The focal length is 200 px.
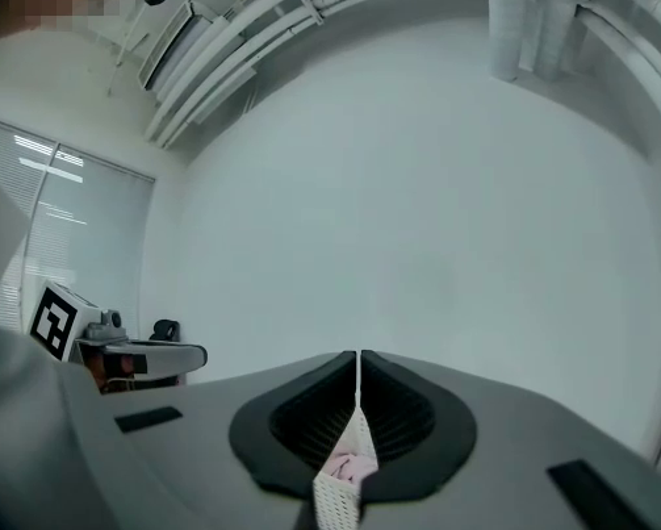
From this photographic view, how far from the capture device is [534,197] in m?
0.384

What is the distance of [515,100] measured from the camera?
15.34 inches

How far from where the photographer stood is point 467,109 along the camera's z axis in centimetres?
49.2

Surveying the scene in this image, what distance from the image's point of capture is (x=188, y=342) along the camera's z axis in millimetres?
1302

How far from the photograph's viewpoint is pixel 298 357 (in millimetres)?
750
